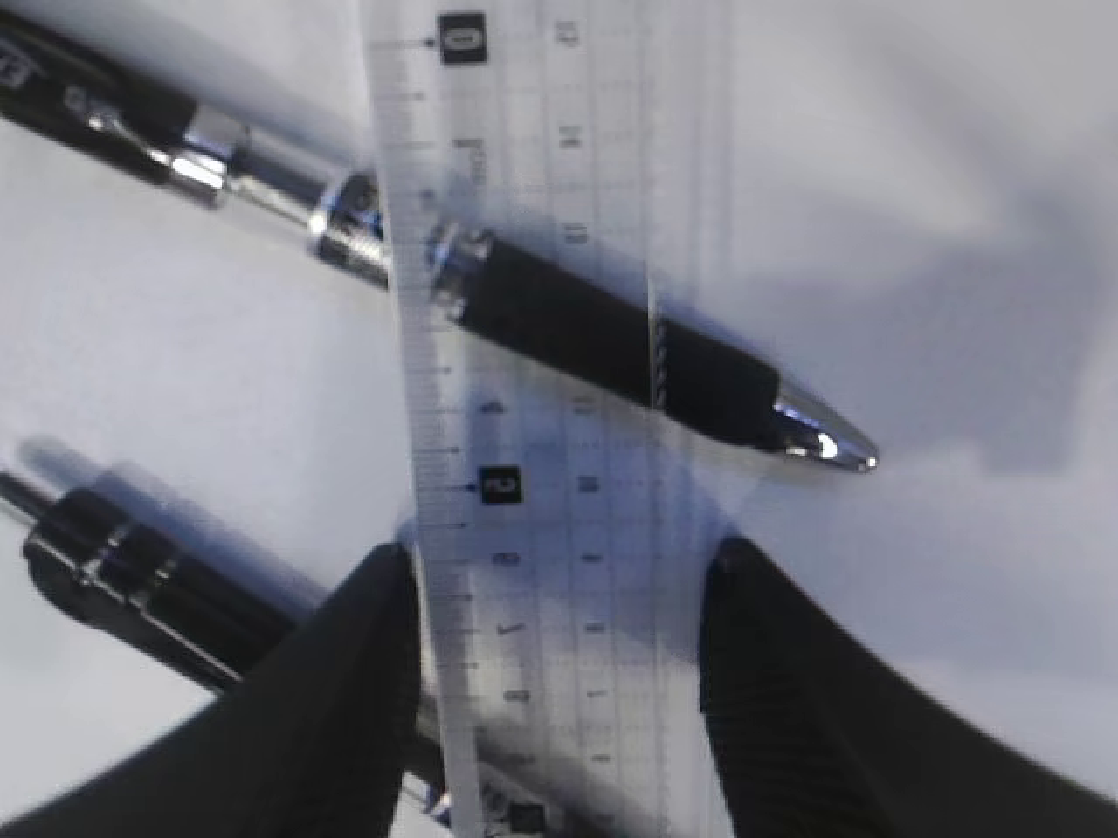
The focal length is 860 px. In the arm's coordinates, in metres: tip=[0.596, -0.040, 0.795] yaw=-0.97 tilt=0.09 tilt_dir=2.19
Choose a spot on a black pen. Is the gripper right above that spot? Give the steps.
Black pen: at (596, 332)
Where the gripper would land: (553, 564)
Gap right in the image ≈ 0.005 m
Gap up in the image ≈ 0.038 m
Image right, in the arm's axes = (cos(yaw), sin(yaw)) = (cos(-0.97), sin(-0.97)) = (0.565, -0.825)
Image up, in the arm's axes = (-sin(yaw), cos(yaw)) = (0.825, 0.565)
Move = gap right × image right + gap up × image up = 0.005 × (0.565, -0.825) + 0.038 × (0.825, 0.565) = (0.034, 0.017) m
New position = tip + move = (0.596, -0.040) + (0.034, 0.017) = (0.630, -0.023) m
Length of the move = √(0.034² + 0.017²) = 0.038 m
Lined up (within 0.02 m)? 0.038 ≥ 0.02, so no
